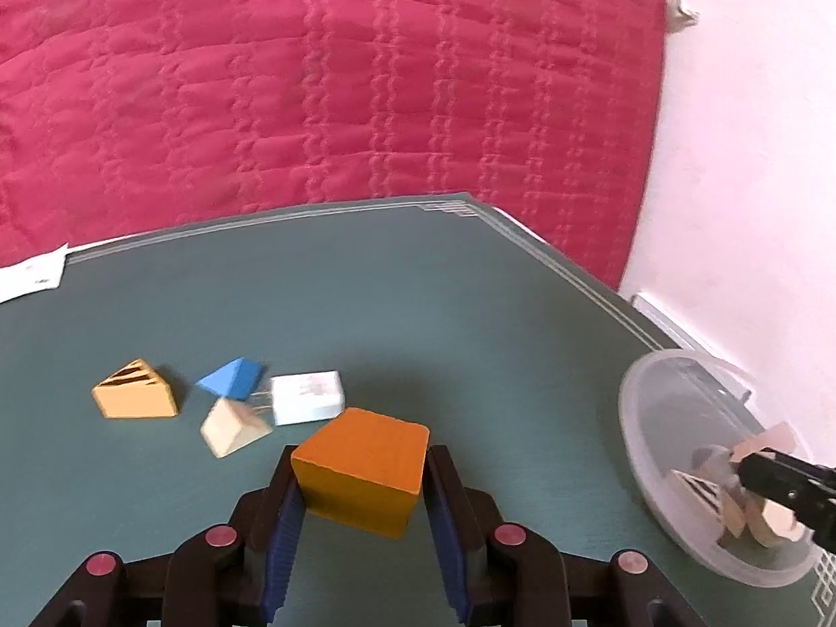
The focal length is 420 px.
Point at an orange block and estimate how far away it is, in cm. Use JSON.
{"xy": [357, 469], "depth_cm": 9.8}
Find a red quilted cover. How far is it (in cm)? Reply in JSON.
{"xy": [76, 58], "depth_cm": 35.5}
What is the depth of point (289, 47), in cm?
45.4
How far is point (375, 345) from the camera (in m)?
0.340
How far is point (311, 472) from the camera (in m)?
0.100
